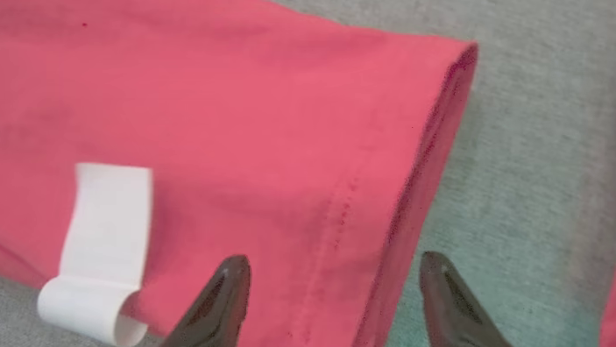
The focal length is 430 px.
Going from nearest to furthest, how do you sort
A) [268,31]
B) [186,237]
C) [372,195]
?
1. [372,195]
2. [186,237]
3. [268,31]

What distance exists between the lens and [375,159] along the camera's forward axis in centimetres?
13.3

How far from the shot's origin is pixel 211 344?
80mm

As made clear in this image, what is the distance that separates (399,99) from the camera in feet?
0.46

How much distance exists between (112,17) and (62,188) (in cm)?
7.4

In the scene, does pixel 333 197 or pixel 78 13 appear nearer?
pixel 333 197

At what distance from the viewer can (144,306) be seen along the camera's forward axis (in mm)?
136

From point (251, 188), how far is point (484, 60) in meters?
0.10

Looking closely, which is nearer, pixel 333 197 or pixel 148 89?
pixel 333 197

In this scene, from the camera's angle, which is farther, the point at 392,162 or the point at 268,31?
the point at 268,31

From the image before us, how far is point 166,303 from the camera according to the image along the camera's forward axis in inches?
5.32

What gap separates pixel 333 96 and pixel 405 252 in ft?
0.20

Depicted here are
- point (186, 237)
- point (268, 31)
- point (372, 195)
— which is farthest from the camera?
point (268, 31)

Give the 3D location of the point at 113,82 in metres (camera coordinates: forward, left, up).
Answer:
(0.178, 0.076, 0.035)

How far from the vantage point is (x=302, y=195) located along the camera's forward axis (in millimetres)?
135

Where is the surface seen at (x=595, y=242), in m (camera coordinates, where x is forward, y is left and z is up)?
(0.137, -0.096, -0.023)

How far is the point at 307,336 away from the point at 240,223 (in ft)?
0.14

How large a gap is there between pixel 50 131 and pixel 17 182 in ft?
0.08

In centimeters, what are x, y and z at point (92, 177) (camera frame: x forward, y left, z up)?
(15.7, 7.6, -0.2)

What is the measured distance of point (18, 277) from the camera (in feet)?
0.52

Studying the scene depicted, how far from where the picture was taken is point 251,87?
0.17 m

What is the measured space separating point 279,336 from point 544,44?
14.4 cm

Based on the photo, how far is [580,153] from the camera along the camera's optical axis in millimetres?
149
